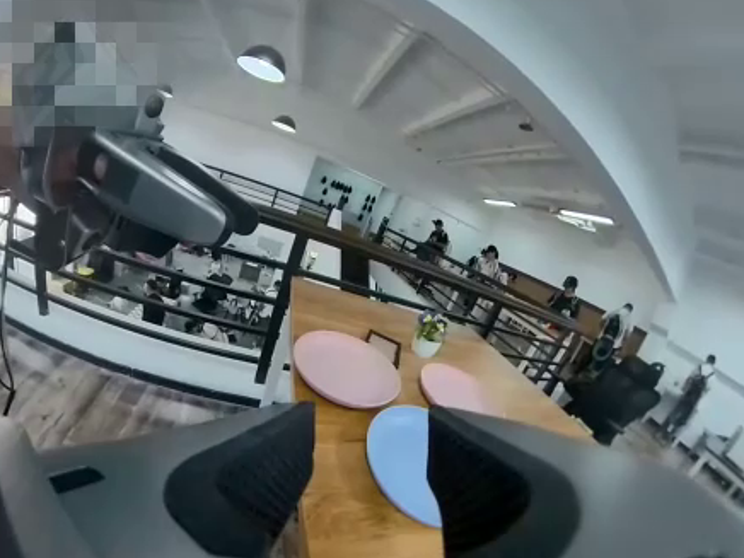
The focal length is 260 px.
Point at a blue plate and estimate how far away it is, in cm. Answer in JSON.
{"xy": [401, 465], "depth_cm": 35.9}
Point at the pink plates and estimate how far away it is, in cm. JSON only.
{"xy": [347, 367], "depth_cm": 56.1}
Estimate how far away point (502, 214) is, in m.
6.45
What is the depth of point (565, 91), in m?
1.07
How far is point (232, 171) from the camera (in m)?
5.03
